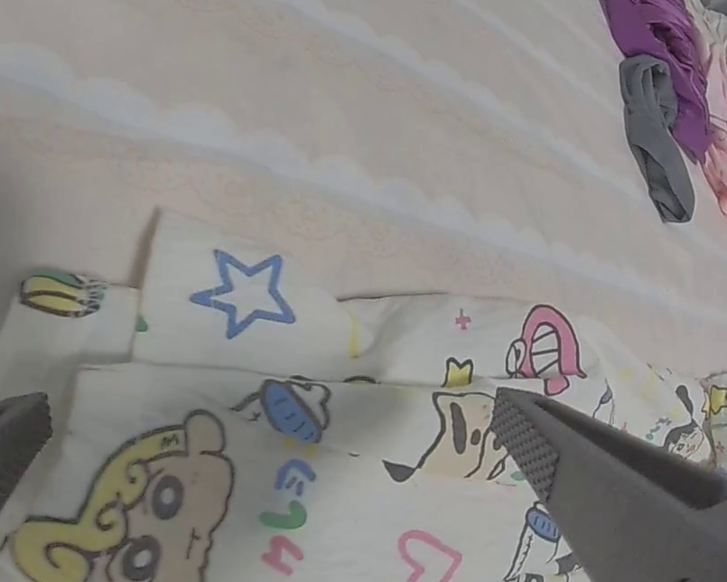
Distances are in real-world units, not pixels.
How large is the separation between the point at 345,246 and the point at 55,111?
0.106 m

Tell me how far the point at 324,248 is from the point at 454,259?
0.212ft

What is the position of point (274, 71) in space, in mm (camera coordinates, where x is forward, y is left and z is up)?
(160, 32, 81)

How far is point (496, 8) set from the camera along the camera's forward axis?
0.281m

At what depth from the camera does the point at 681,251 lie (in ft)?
1.291

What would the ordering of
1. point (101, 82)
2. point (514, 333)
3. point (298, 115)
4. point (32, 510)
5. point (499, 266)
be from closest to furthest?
point (32, 510), point (101, 82), point (298, 115), point (514, 333), point (499, 266)

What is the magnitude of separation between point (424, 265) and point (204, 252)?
90mm

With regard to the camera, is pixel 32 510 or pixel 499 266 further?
pixel 499 266

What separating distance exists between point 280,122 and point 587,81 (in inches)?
11.99

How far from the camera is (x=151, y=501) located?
11.2 cm

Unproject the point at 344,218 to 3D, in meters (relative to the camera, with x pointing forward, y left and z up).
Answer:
(0.168, 0.007, 0.026)

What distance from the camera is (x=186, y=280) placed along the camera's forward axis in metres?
0.128

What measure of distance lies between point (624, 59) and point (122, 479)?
1.831ft

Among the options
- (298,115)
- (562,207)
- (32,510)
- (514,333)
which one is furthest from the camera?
(562,207)

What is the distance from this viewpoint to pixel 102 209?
4.59 inches

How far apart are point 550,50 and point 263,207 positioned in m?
0.286

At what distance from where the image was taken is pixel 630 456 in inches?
2.65

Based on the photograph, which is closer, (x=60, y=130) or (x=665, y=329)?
(x=60, y=130)

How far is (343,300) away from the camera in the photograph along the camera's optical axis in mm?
161

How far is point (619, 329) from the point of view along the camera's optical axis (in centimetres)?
28.1

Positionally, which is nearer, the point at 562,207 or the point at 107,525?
the point at 107,525

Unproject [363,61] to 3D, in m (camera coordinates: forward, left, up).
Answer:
(0.190, -0.003, 0.099)

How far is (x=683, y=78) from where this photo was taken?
0.431 meters
